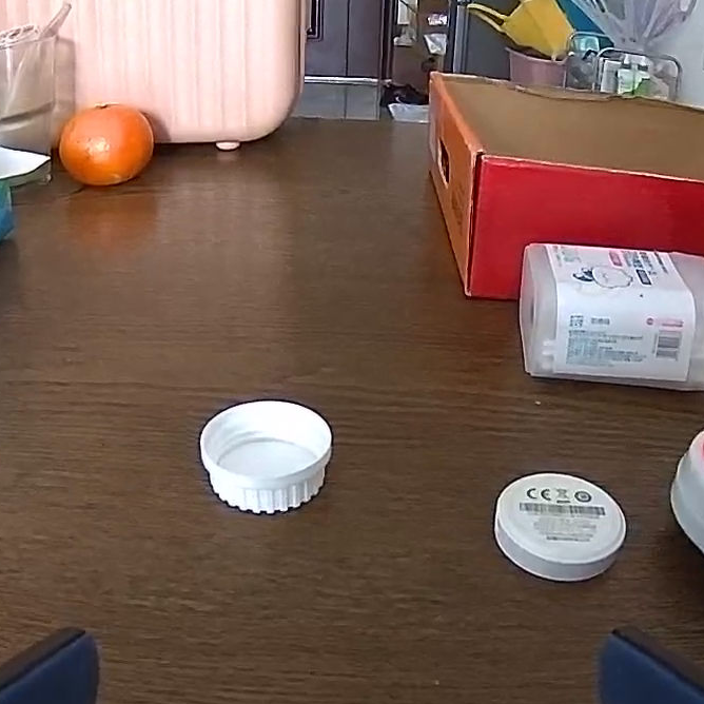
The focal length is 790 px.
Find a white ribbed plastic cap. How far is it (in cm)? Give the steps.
Pixel: (267, 456)
Edge pixels: (200, 461), (332, 453)
Apparent size = √((332 − 200)² + (461 − 453)²) = 132 px
Actual size ≈ 4.1 cm
Depth = focal length × actual size / apparent size = 790 × 4.1 / 132 = 24.5 cm
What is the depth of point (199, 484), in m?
0.253
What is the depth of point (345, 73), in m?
4.453
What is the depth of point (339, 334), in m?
0.337
